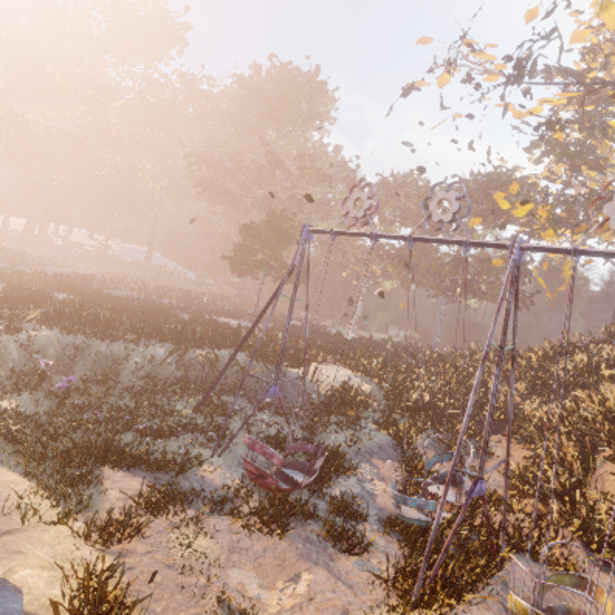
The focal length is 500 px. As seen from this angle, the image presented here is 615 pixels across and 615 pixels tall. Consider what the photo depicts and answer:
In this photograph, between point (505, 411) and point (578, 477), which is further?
point (505, 411)

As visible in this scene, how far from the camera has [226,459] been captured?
12.9 m

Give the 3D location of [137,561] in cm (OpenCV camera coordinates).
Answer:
(-255, 373, 815)

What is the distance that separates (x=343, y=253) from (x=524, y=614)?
170ft

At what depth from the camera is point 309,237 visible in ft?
44.4

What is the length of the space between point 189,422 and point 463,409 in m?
12.7

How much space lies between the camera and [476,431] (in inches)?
742

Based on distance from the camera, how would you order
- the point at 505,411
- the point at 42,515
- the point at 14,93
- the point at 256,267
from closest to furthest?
the point at 42,515 → the point at 505,411 → the point at 256,267 → the point at 14,93

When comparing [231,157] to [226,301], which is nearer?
[231,157]

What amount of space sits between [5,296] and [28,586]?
2037 centimetres

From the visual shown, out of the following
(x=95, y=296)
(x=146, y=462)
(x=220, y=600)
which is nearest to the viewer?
(x=220, y=600)

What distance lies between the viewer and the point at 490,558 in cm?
1039

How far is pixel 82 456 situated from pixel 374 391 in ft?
43.3

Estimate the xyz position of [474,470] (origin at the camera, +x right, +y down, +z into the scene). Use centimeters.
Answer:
(516, 486, 1598)

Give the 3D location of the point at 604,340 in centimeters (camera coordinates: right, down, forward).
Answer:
(1389, 138, 2324)

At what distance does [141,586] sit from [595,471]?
11.6 metres

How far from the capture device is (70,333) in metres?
18.6

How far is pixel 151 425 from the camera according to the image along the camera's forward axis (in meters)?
13.7

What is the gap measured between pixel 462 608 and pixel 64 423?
9184 millimetres

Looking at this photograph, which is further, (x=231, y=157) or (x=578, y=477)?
(x=231, y=157)

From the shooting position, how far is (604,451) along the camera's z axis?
14699mm

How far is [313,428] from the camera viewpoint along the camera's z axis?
655 inches

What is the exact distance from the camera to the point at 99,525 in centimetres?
872
